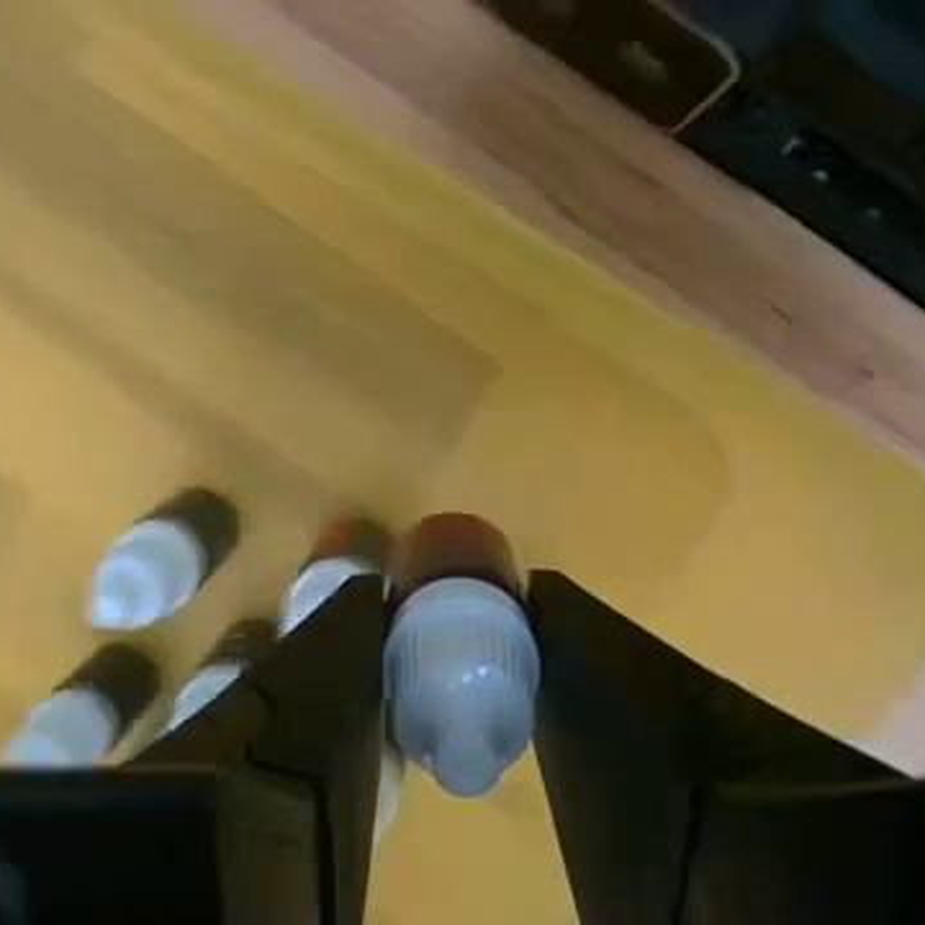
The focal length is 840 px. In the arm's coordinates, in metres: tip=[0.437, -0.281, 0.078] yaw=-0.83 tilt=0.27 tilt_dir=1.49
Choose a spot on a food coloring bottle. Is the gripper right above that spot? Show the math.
Food coloring bottle: pixel (456, 653)
Going straight down, the gripper lands at: (464, 615)
Gap right in the image ≈ 0.002 m
Gap up in the image ≈ 0.005 m, after correcting for the viewing angle (in raw pixels, the point is below the landing spot)
Image right, in the arm's axes = (cos(yaw), sin(yaw)) = (cos(-0.83), sin(-0.83)) = (0.675, -0.738)
Image up, in the arm's axes = (-sin(yaw), cos(yaw)) = (0.738, 0.675)
Move = gap right × image right + gap up × image up = 0.002 × (0.675, -0.738) + 0.005 × (0.738, 0.675) = (0.005, 0.002) m
Target = tip + move = (0.437, -0.281) + (0.005, 0.002) = (0.442, -0.279) m
Distance to move = √(0.005² + 0.002²) = 0.005 m
Lined up (within 0.02 m)? 0.005 < 0.02, so yes
